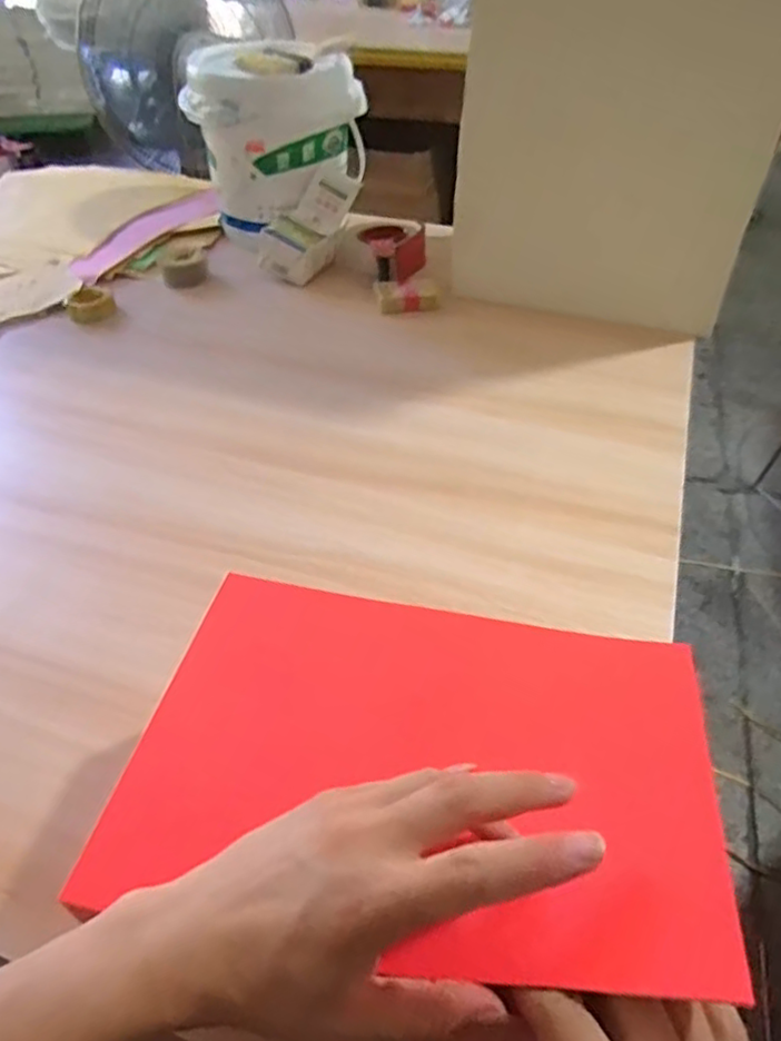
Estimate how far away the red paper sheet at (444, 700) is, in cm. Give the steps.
Endpoints: (60, 890), (754, 995)
Actual size ≈ 38.1 cm
Apparent size = √((754 - 60)² + (995 - 890)²) = 702 px
Focal length ≈ 710 px
Depth = focal length · actual size / apparent size = 710 · 38.1 / 702 = 38.5 cm
